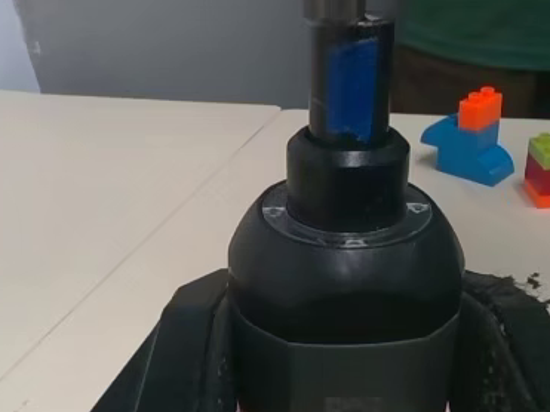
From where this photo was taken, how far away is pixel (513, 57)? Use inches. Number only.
23.8
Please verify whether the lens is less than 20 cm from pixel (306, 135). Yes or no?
Yes.
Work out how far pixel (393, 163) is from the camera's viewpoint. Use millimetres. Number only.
73
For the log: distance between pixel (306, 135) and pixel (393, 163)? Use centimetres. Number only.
1.2
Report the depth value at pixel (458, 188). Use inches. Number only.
15.8
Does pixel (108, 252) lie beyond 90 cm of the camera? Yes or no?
No.
